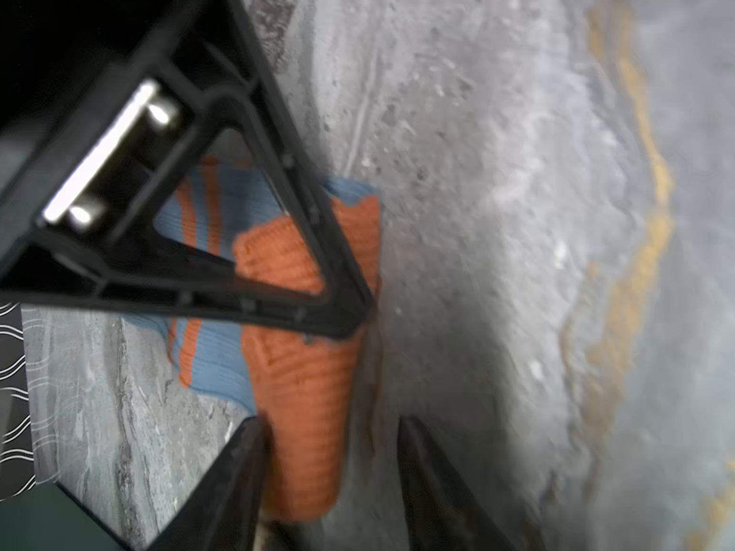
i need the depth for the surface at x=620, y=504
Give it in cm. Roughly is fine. 8
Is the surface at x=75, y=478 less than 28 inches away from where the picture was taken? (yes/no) Yes
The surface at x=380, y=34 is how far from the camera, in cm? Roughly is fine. 9
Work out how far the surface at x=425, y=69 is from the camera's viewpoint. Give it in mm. 87
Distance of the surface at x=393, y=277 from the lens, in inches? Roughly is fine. 4
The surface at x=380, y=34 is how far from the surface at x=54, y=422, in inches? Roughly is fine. 19
